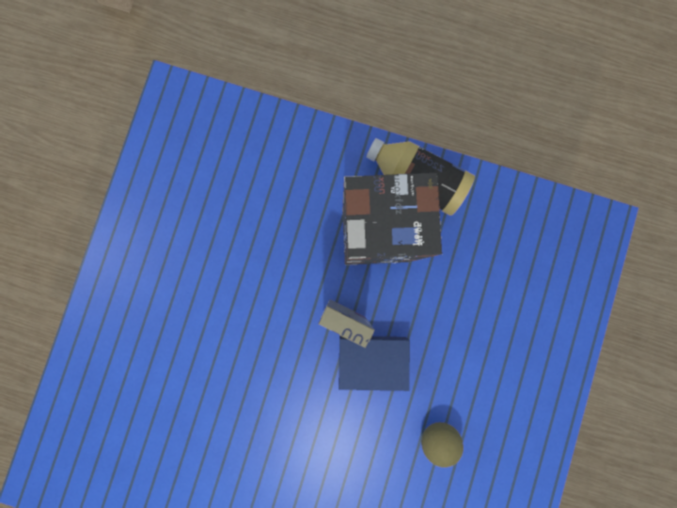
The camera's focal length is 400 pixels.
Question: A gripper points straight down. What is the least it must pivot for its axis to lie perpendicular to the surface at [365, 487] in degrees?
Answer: About 0°.

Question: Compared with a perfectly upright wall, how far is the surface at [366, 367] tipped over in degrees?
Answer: About 90°.

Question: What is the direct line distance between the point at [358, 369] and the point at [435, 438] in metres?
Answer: About 0.14 meters.

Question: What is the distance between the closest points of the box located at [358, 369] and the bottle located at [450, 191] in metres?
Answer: About 0.19 meters.

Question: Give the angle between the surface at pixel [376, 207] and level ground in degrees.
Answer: About 0°.

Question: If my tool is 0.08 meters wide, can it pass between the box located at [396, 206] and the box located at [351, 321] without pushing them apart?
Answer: No.

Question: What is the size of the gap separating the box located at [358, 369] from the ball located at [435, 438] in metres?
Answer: About 0.06 meters.

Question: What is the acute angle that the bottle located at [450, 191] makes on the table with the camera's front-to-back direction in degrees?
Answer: About 62°.

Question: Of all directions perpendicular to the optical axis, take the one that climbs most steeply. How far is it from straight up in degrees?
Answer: About 86°.

